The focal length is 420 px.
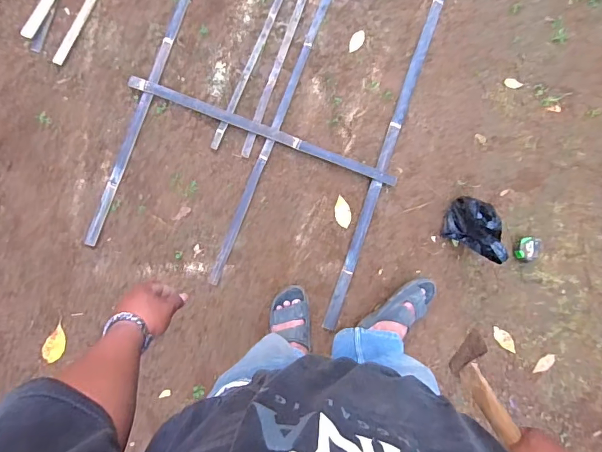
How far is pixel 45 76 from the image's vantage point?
1.33 metres

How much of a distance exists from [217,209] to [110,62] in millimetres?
583

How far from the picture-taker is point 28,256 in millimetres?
1293

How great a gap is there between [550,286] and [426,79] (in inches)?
30.89

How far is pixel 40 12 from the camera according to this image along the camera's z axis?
134.7cm

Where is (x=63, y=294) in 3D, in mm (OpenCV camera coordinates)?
(-712, 204, 1268)

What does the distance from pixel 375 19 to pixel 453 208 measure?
68.9 centimetres

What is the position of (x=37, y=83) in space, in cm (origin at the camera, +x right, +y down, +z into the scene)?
(-82.5, -44.7, 132.5)

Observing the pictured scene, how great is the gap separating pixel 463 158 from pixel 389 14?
1.806 feet

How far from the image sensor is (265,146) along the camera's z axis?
1352mm

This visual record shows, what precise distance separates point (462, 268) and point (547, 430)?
561mm

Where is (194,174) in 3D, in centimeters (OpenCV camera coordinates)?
(-33.8, -16.4, 134.0)

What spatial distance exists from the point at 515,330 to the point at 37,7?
1834 millimetres

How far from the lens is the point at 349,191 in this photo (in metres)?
1.36

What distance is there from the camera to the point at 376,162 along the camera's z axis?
136.1cm

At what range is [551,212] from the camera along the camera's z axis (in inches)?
55.09

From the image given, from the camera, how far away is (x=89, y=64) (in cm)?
134.2

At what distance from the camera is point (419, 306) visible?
1.26m
